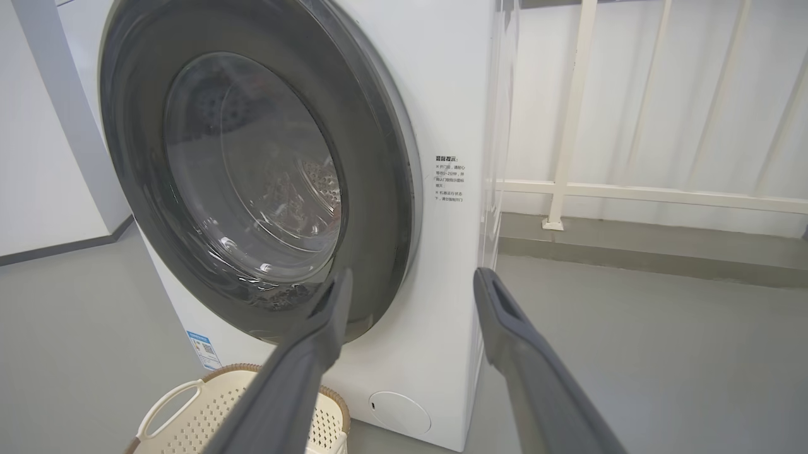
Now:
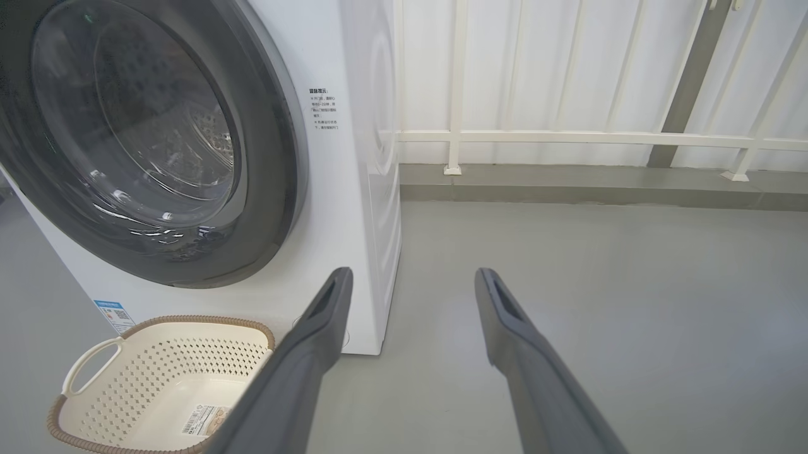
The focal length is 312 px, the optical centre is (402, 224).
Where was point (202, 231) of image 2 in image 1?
[296, 288]
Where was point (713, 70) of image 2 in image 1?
out of view
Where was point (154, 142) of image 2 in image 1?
[264, 192]
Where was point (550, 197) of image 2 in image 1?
[675, 268]
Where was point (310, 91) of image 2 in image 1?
[437, 158]
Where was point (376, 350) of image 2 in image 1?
[460, 447]
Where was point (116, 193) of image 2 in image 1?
[223, 240]
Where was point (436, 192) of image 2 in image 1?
[532, 248]
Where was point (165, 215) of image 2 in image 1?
[263, 266]
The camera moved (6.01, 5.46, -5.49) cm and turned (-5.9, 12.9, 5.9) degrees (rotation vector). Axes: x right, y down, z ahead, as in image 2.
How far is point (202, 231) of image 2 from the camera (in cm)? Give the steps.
Same point in image 1: (296, 288)
Lens distortion: small
With the camera's turn undone = (296, 288) rotated by (5.9, -12.9, -5.9) degrees = (219, 275)
Disparity in y = 275 - 231 = 44 px
Pixels from centre = 275 - 224 = 51 px
Depth = (focal length × move down - pixels from centre × move ahead) / disparity = (312 × 5.46 - 51 × (-5.49)) / 44 = (1703.52 - (-279.99)) / 44 = 1983.51 / 44 = 45.1 cm
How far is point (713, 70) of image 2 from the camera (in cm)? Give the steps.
Same point in image 1: out of view, so can't triangulate
Depth ≈ 96.1 cm
